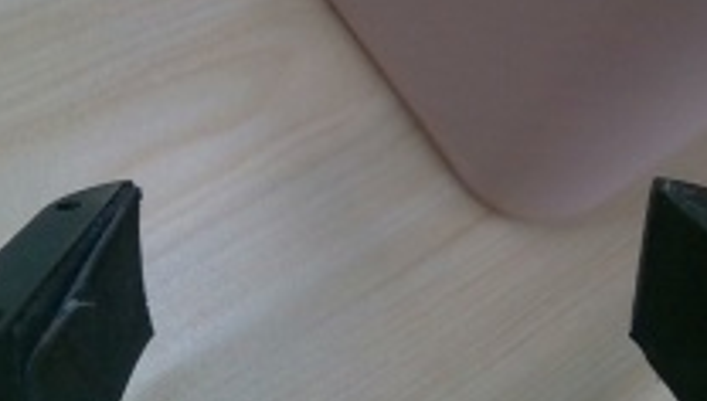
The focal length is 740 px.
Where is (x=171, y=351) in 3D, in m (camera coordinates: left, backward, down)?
(0.037, -0.151, 0.031)

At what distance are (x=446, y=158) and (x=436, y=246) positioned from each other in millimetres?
23

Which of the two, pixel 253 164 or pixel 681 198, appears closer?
pixel 681 198

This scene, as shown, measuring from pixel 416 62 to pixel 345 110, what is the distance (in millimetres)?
23

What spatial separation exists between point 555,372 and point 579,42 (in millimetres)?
76

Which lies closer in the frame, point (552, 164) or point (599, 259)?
point (552, 164)

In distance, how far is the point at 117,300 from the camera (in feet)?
0.30

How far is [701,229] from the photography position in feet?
0.29

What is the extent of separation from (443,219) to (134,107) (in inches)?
3.04

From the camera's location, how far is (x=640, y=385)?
16.9 centimetres

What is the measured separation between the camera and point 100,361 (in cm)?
8.4

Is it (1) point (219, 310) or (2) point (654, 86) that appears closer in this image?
(2) point (654, 86)

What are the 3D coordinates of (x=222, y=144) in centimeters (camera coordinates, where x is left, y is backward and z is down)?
(3.1, -17.1, -1.3)

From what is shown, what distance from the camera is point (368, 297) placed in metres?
0.16

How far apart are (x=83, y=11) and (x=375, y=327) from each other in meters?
0.10

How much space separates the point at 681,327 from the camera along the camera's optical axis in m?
0.09

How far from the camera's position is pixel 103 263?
8.5 cm

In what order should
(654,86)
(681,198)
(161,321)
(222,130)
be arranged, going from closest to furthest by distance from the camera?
(681,198)
(654,86)
(161,321)
(222,130)

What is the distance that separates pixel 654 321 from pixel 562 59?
0.178 ft

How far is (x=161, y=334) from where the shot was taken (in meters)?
0.15

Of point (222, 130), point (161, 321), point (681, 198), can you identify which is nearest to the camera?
point (681, 198)

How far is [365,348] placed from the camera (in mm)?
160

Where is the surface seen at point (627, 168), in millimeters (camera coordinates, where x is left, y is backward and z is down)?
(-60, -166, -7)
